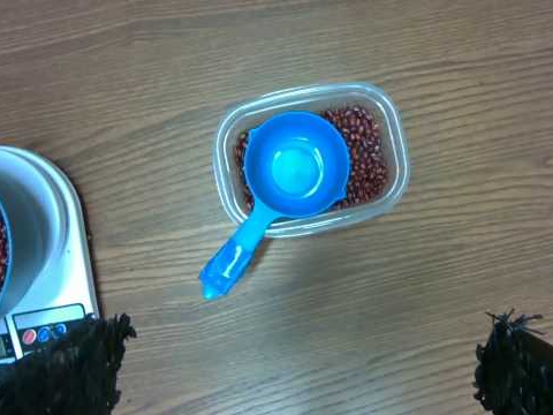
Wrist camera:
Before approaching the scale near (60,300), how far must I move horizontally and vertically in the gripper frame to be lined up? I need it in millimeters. left: 236 mm, down: 158 mm
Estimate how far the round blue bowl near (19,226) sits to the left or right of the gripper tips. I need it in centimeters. left: 22.3 cm
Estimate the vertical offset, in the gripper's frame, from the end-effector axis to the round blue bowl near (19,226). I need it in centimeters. down: 6.2 cm
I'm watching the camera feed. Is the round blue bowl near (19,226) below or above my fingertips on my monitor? above
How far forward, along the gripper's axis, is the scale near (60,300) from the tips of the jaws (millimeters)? around 210 mm
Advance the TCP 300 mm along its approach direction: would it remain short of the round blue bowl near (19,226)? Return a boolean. false
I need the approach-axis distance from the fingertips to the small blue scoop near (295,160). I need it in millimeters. around 250 mm
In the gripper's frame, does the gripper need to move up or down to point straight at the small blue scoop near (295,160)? down
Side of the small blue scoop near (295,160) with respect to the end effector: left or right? left
